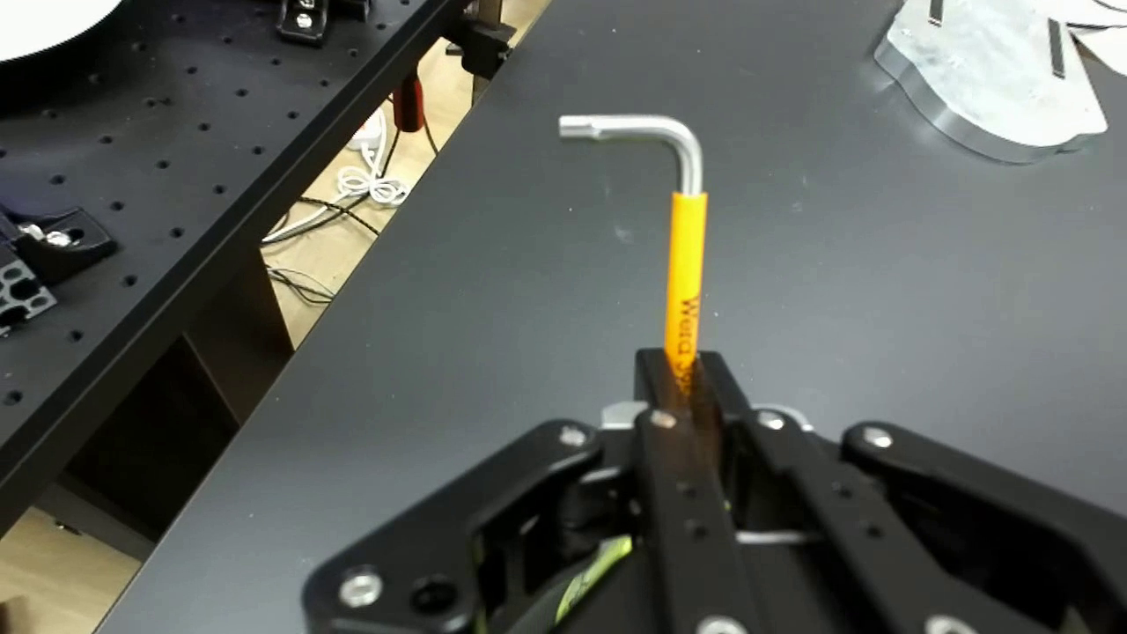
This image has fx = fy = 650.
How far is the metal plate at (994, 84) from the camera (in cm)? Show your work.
Real span ≈ 16.8 cm
Opposite edges: (895, 81), (1090, 81)
Span in pixels = 1090 − 895 = 195 px
Depth = focal length × real span / span in pixels = 650 × 16.8 / 195 = 56.0 cm
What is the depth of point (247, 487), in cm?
27.5
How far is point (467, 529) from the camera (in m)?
0.094
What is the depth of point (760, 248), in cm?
40.5
